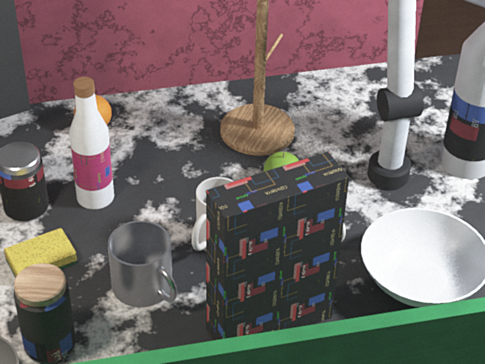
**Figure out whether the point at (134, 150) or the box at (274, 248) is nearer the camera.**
the box at (274, 248)

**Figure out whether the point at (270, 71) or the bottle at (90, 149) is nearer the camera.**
the bottle at (90, 149)

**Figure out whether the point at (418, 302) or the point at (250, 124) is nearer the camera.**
the point at (418, 302)

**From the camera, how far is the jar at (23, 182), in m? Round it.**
1.6 m

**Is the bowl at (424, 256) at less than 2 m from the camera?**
yes

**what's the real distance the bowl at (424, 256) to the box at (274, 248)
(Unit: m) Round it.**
0.3 m

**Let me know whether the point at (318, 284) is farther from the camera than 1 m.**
yes

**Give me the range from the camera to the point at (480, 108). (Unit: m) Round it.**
1.6 m

